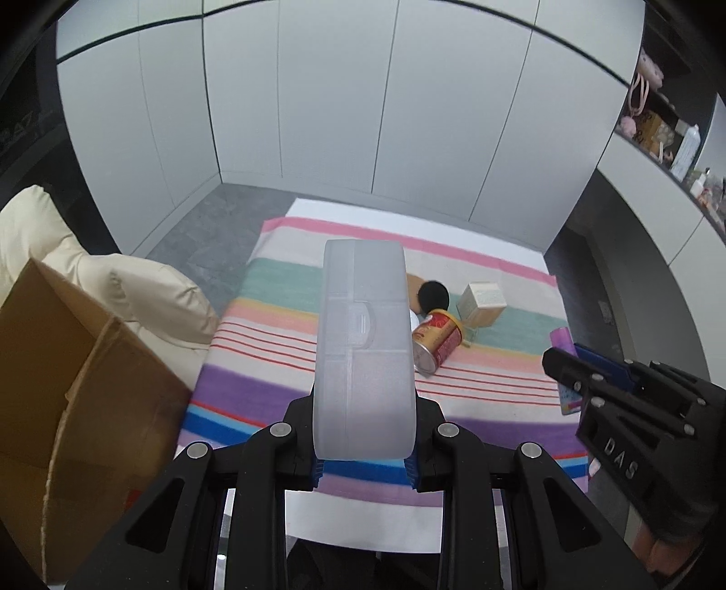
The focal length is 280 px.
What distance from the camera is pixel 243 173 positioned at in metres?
1.306

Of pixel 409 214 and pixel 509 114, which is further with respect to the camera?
pixel 409 214

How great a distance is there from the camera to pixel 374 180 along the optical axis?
3.841ft

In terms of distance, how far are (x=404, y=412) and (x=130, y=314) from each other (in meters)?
0.489

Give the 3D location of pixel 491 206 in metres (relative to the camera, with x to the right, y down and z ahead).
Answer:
(0.582, -0.445, 1.081)

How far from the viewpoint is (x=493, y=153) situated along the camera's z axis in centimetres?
89.1

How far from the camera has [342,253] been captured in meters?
0.091

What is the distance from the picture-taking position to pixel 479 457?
6.3 centimetres

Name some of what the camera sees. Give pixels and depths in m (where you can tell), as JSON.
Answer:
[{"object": "cream cushion", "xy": [136, 290], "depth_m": 0.311}, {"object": "frosted white plastic case", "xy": [364, 345], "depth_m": 0.079}, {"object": "striped cloth", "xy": [281, 363], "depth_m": 0.327}, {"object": "open cardboard box", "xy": [68, 409]}]

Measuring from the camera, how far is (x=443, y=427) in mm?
77

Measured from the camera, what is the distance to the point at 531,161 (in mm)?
845

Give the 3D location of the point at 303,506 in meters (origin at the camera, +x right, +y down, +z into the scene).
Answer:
(-0.059, 0.210, 0.232)

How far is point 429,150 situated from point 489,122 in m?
0.283

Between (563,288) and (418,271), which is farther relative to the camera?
(563,288)

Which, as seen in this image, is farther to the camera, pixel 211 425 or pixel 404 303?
pixel 211 425

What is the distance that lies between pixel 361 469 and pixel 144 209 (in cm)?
130.8

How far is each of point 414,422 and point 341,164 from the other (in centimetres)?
127.3

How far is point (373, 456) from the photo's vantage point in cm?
6.9
